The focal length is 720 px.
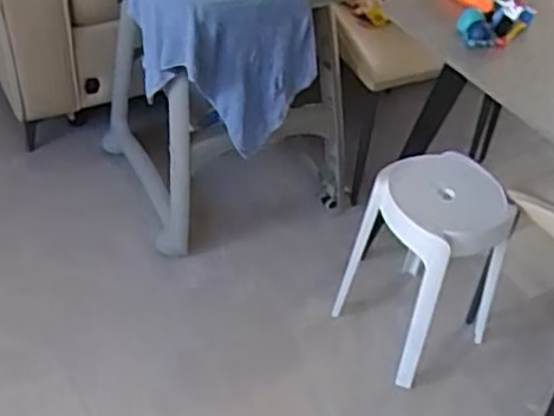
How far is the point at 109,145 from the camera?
7.940 feet

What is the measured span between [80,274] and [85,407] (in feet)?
1.29

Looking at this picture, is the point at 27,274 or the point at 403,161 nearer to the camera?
the point at 403,161

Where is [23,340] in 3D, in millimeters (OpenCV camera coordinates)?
(-622, 326, 1759)

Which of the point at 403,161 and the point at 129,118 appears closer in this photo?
the point at 403,161

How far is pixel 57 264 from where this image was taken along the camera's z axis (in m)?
1.91

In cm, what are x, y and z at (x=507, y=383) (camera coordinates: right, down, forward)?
(55.5, 42.3, 175.1)

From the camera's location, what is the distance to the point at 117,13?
2092mm

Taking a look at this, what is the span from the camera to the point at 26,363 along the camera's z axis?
170.6cm

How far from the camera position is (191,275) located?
1.91 meters

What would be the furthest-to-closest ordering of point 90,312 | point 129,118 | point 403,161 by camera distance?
point 129,118
point 90,312
point 403,161

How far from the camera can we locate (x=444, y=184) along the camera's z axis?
159.7cm

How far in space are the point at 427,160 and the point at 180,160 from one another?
0.65 m

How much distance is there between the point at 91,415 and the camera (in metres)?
1.61

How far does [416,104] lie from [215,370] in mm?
873

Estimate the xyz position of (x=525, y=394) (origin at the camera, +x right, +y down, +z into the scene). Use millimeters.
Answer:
(589, 442, 1725)

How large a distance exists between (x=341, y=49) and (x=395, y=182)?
49.0 cm

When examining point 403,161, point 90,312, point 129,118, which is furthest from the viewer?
point 129,118

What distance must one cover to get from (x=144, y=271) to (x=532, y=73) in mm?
1065

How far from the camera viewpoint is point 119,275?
189.3cm

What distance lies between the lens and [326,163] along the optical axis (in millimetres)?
2153

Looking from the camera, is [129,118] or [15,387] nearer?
[15,387]

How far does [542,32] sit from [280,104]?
0.61m
